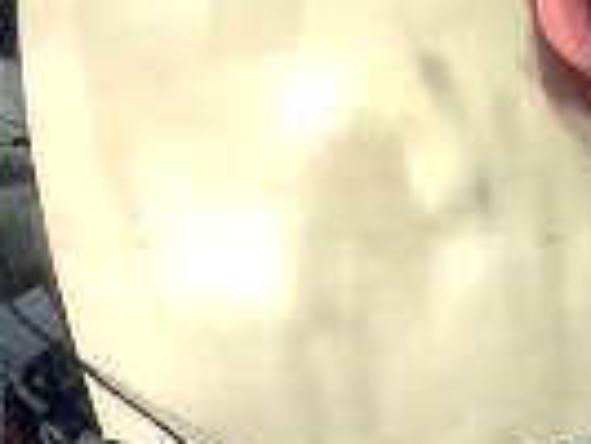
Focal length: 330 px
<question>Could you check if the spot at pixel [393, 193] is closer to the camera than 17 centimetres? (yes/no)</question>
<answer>no</answer>
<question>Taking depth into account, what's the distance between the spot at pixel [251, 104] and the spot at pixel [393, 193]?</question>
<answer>10.8 centimetres</answer>
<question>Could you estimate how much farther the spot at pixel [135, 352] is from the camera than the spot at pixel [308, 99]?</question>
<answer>3.8 centimetres</answer>
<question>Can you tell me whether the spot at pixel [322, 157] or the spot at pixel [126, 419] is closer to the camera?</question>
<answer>the spot at pixel [322, 157]</answer>
